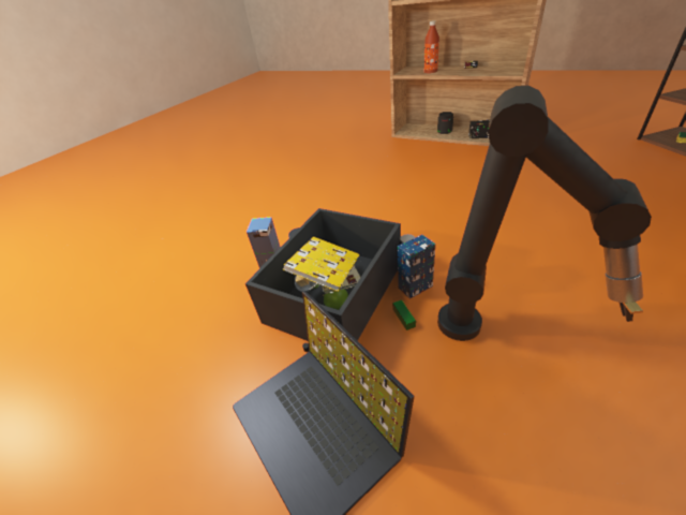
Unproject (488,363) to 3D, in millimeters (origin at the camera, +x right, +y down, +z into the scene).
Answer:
(364, 265, 867)

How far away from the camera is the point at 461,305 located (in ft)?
2.85

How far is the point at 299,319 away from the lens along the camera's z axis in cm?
92.4

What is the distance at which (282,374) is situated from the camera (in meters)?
0.90

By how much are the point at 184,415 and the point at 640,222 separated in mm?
1070

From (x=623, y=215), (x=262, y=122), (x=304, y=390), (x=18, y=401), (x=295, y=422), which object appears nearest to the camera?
(x=623, y=215)

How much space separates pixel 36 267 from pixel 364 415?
4.906 ft

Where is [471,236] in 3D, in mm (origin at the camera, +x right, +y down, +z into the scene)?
(274, -45, 739)

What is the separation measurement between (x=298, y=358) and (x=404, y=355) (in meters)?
0.28

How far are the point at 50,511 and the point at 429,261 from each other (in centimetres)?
104.7

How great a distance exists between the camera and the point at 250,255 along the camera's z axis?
1.32 meters

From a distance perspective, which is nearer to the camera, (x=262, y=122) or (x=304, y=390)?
(x=304, y=390)

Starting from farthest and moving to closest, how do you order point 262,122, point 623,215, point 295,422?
point 262,122, point 295,422, point 623,215

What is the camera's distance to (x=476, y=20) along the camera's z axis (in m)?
1.67

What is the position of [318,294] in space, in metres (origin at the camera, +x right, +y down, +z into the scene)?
(-0.078, 0.119, 1.116)

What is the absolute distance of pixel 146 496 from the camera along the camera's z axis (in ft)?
2.38

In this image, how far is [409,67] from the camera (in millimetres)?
1929

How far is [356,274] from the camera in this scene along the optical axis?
104.7 cm

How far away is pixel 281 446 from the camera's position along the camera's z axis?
2.488 feet

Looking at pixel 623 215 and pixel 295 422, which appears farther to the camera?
pixel 295 422

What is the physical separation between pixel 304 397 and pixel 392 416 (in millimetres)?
254

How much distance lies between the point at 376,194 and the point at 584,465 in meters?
1.17
